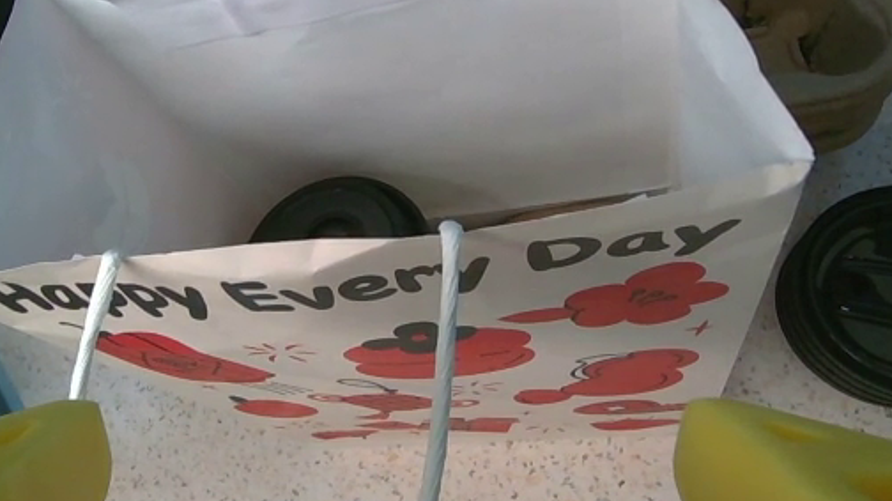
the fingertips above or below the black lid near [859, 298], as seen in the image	below
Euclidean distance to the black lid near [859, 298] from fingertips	29.8 centimeters
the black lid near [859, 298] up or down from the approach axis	down
